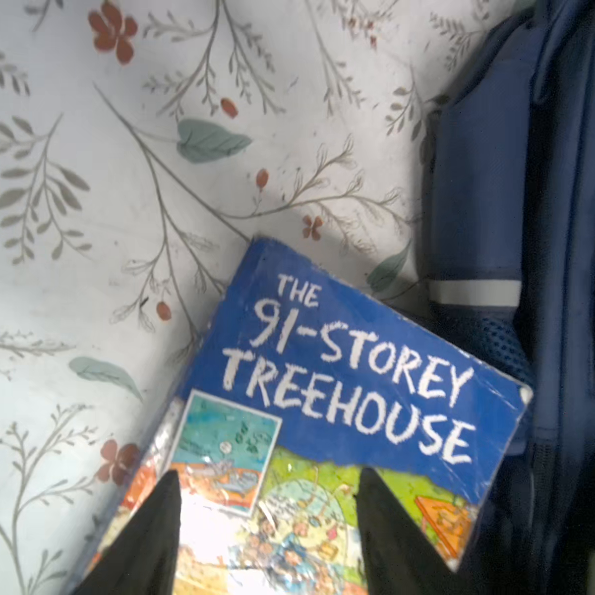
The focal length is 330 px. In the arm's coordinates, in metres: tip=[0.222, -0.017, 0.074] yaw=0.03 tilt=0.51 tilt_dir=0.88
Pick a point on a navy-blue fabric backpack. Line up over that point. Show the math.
Navy-blue fabric backpack: pixel (582, 157)
Where the gripper would land: (227, 425)
Error right in the picture ~ 0.146 m
Error up in the picture ~ 0.101 m
Picture right, in the arm's axes = (cos(yaw), sin(yaw)) = (cos(0.03), sin(0.03)) = (1.000, 0.030)
Picture up, in the arm's axes = (-sin(yaw), cos(yaw)) = (-0.030, 1.000)
Move = error right * picture right + error up * picture up = 0.146 * (1.000, 0.030) + 0.101 * (-0.030, 1.000) = (0.143, 0.105) m
Target = tip + move = (0.222, -0.017) + (0.143, 0.105) = (0.365, 0.088) m
Distance to move = sqrt(0.143**2 + 0.105**2) = 0.177 m
Lined up before moving (within 0.02 m)? 0.177 >= 0.02, so no
